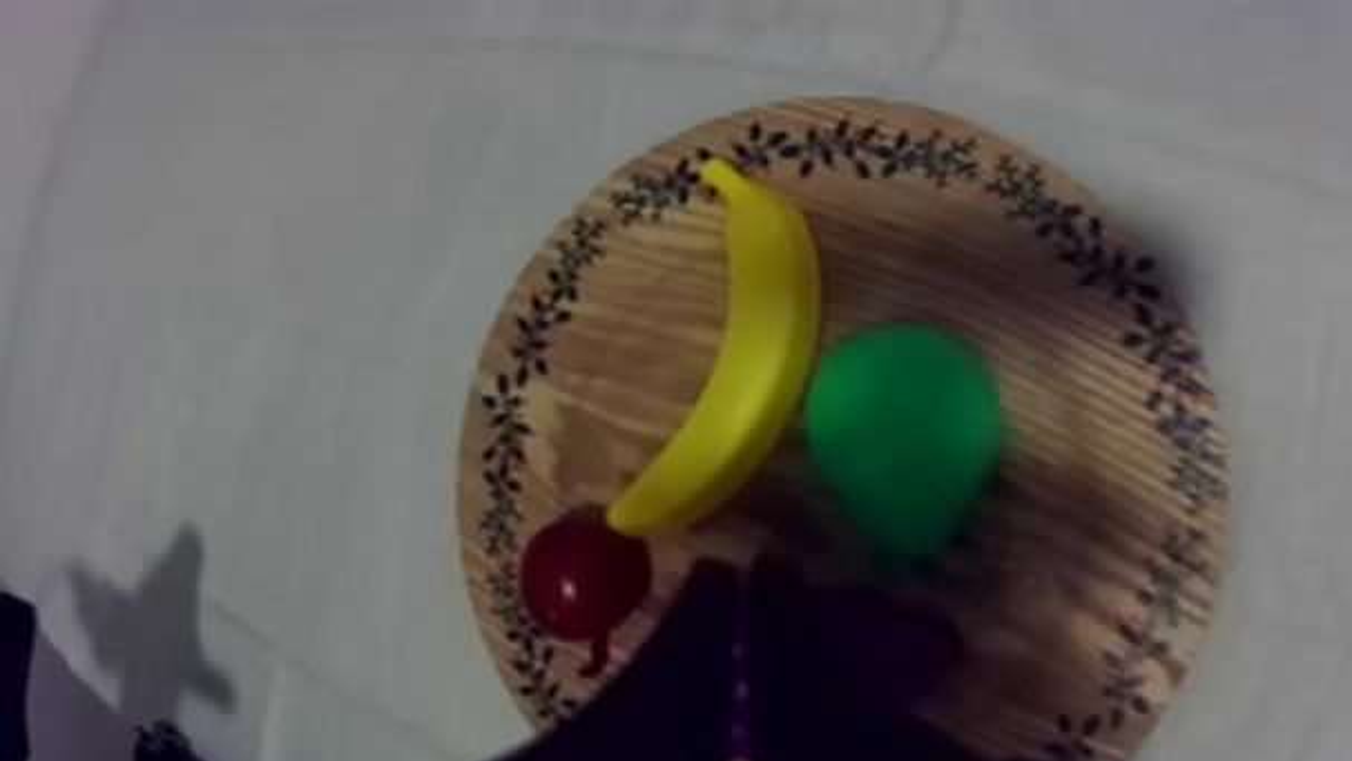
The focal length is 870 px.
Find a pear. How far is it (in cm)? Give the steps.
Location: (904, 429)
Edges: (845, 516), (956, 338)
Span in pixels = √((956 - 845)² + (516 - 338)²) = 210 px
Physical span ≈ 6.8 cm
Depth = focal length × physical span / span in pixels = 870 × 6.8 / 210 = 28.2 cm
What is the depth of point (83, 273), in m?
0.47
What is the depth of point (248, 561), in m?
0.41
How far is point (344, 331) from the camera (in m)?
0.40
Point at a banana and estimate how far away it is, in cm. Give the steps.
Location: (748, 367)
Edges: (687, 524), (777, 195)
Span in pixels = √((777 - 687)² + (524 - 195)²) = 341 px
Physical span ≈ 12.7 cm
Depth = focal length × physical span / span in pixels = 870 × 12.7 / 341 = 32.4 cm
